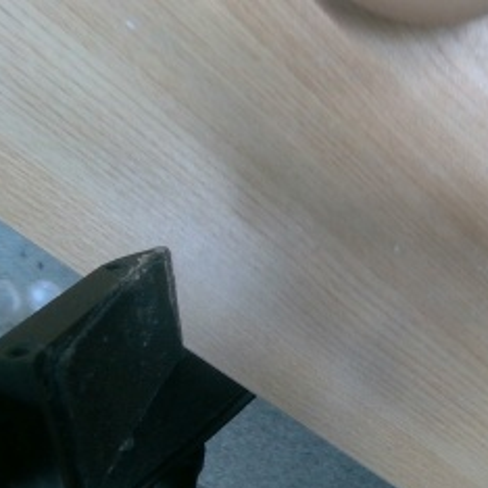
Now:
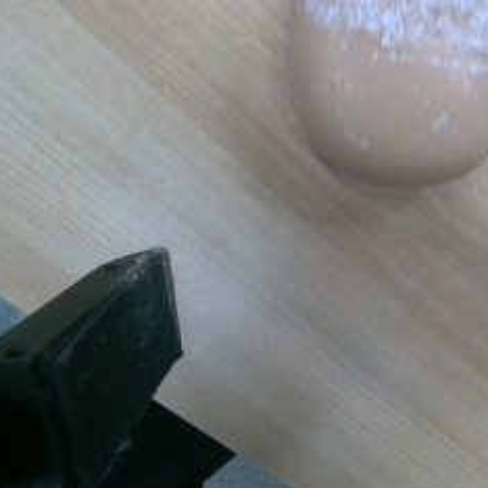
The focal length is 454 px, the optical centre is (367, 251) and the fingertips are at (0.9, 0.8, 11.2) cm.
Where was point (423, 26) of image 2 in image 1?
out of view
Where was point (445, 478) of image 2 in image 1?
[470, 407]
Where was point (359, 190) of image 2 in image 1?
[371, 47]
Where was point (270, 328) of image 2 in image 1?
[271, 228]
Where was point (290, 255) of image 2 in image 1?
[293, 133]
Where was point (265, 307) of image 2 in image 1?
[265, 200]
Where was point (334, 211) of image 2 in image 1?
[343, 75]
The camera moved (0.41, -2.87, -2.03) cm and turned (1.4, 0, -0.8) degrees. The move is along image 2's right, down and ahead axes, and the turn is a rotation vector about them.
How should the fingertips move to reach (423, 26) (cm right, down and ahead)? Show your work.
Same point in image 1: out of view, so can't triangulate
Depth ≈ 9.2 cm
Right of the camera = (x - centre x) * depth / focal length = (423 - 367) * 9.2 / 454 = 1.1 cm
Down from the camera = (y - centre y) * depth / focal length = (26 - 251) * 9.2 / 454 = -4.6 cm
Offset = (right, down, depth) - fingertips = (1.1, -4.6, 9.2) - (0.9, 0.8, 11.2) = (0.2, -5.4, -2.0) cm
Between the fingers? no
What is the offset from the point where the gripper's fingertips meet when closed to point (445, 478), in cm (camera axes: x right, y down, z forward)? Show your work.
Same point in image 1: (470, 407)
Lens distortion: small
With the camera's turn undone = (470, 407) rotated by (-1.4, 0, 0.8) degrees = (469, 421)
Shift in y = 421 - 478 = -57 px
Pixels from centre = 421 - 251 = 170 px
Depth = (focal length * move down - pixels from centre * move ahead) / shift = (454 * (-2.87) - 170 * (-2.03)) / (-57) = (-1302.98 - (-345.1)) / (-57) = -957.88 / (-57) = 16.8 cm
Right of the camera = (x - centre x) * depth / focal length = (445 - 367) * 16.8 / 454 = 2.9 cm
Down from the camera = (y - centre y) * depth / focal length = (478 - 251) * 16.8 / 454 = 8.4 cm
Offset = (right, down, depth) - fingertips = (2.9, 8.4, 16.8) - (0.9, 0.8, 11.2) = (2.0, 7.6, 5.6) cm
Between the fingers? no
